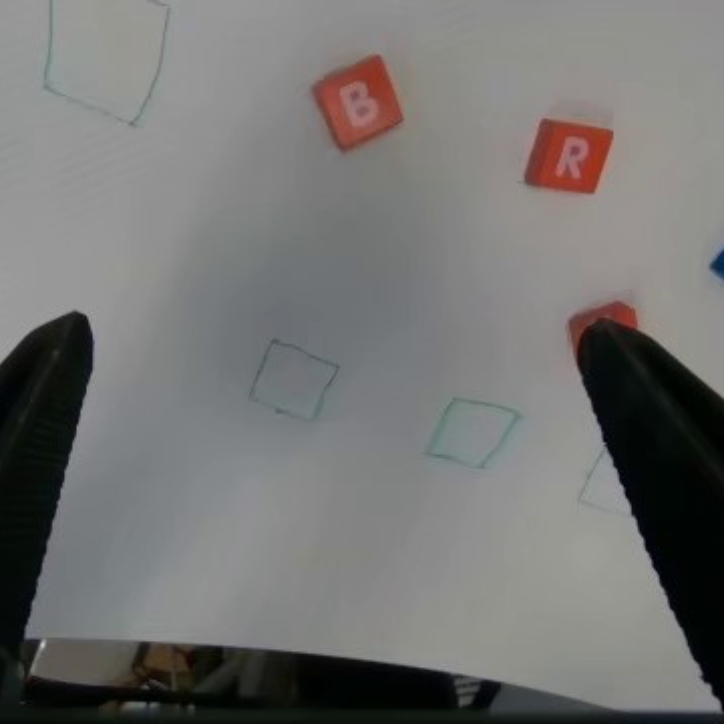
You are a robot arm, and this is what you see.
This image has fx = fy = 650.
Taking the block @ <356, 93> as reference, the green-outlined square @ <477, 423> appears on the right side in the photo.
Toward the green-outlined square, the block @ <356, 93> must move in the image in this vertical direction: down.
